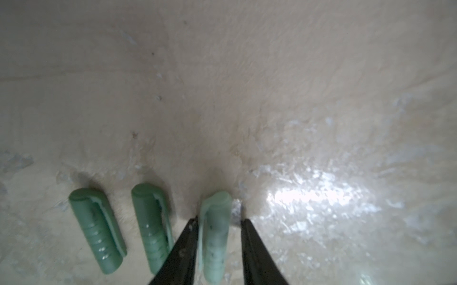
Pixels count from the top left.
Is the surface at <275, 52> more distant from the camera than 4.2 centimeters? Yep.
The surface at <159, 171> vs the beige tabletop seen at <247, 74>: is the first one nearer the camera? Nope.
